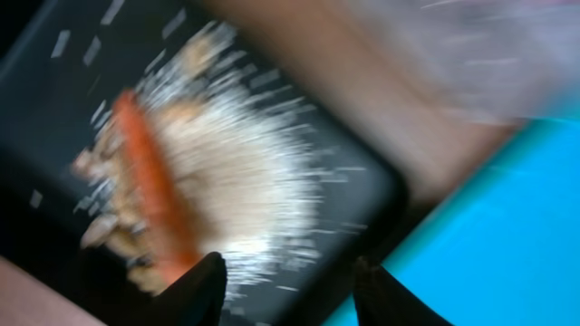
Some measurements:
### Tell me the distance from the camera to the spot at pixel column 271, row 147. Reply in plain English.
Maybe 19.6 centimetres.

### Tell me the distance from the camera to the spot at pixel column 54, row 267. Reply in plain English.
Maybe 17.3 centimetres.

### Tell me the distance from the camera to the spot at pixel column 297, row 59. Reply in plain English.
Maybe 19.2 centimetres.

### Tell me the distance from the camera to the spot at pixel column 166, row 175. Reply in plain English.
Maybe 18.9 centimetres.

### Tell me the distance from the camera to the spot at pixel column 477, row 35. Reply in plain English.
Maybe 18.6 centimetres.

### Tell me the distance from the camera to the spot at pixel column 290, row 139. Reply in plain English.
Maybe 19.7 centimetres.

